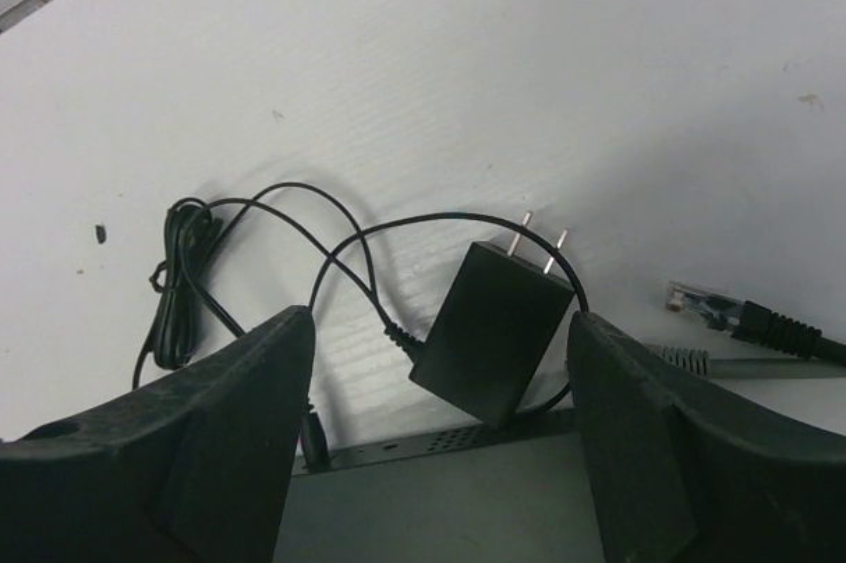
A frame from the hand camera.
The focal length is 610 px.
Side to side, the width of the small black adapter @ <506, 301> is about 3.4 centimeters.
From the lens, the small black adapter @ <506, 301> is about 18.4 centimeters away.
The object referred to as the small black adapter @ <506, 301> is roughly 5.0 centimeters long.
